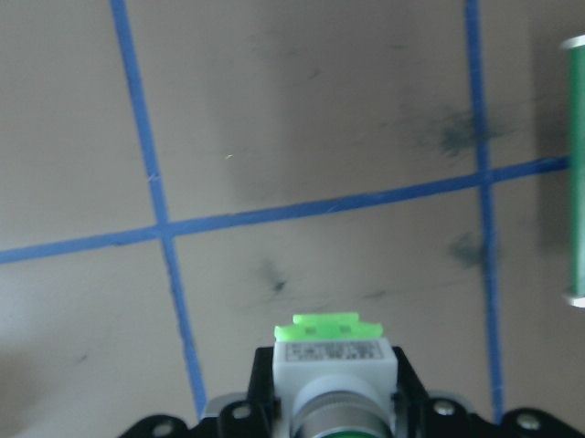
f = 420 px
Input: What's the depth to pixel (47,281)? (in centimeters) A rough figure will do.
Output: 32 centimeters.
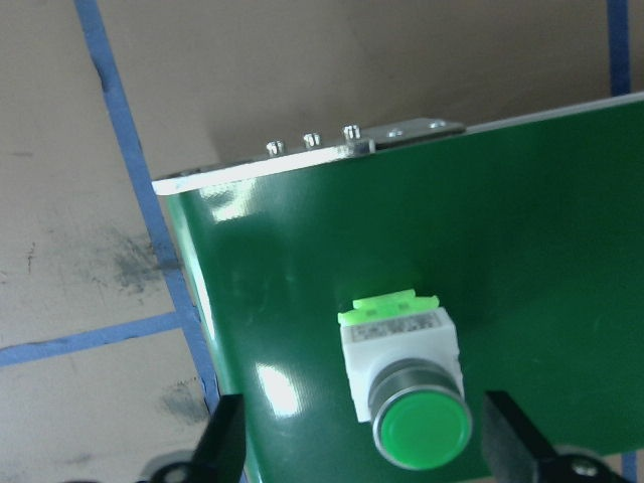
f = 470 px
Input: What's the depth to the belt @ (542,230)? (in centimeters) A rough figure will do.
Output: 18 centimeters.
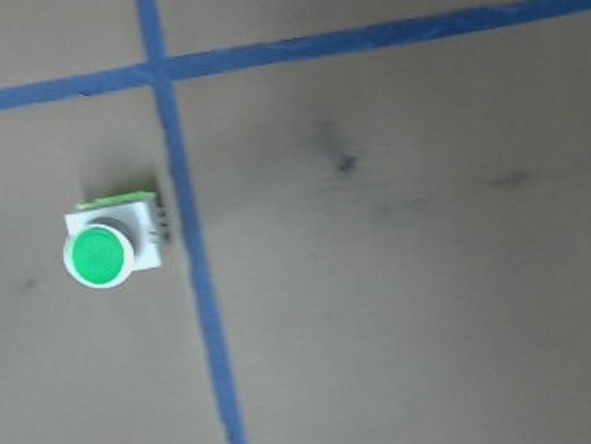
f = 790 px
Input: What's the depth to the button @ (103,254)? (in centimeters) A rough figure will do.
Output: 32 centimeters.
